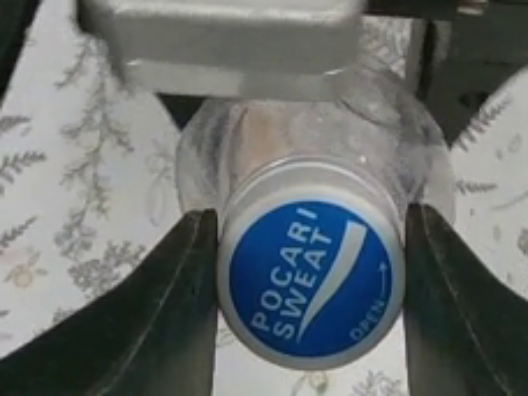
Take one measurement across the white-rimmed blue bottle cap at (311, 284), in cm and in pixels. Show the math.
True size ≈ 3.1 cm
Endpoints: (311, 160), (311, 369)
Size in pixels = 369 - 160 = 209 px
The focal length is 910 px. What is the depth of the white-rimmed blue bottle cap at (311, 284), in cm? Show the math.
Depth = focal length × true size / size in pixels = 910 × 3.1 / 209 = 13.5 cm
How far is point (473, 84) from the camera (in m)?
0.22
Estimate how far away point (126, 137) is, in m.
0.42
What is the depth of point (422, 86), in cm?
22.8
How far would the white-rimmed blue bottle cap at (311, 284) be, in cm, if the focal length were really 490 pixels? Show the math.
Depth = focal length × true size / size in pixels = 490 × 3.1 / 209 = 7.3 cm
